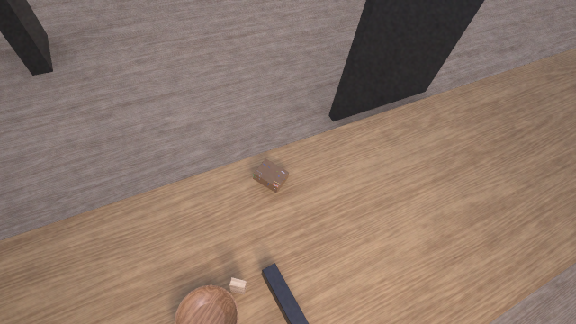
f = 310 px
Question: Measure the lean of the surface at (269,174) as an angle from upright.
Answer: Approx. 90 degrees

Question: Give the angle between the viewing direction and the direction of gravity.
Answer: Approx. 34 degrees

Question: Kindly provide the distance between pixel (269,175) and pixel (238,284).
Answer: Approx. 24.0 centimeters

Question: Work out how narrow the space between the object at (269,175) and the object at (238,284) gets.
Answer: Approx. 20.3 centimeters

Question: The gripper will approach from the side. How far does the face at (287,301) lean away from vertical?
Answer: Approx. 90 degrees

